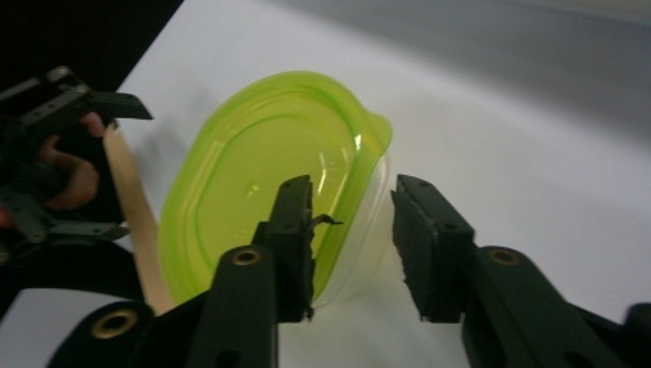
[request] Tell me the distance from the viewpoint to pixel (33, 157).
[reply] About 23.9 centimeters.
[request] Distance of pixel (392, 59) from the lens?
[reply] About 19.8 centimeters.
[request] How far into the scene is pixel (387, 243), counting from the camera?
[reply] About 15.9 centimeters.
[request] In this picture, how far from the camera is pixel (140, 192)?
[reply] About 30.5 centimeters.
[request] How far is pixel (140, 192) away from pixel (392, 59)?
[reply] About 24.9 centimeters.
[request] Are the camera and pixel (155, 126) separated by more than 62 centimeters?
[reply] No.
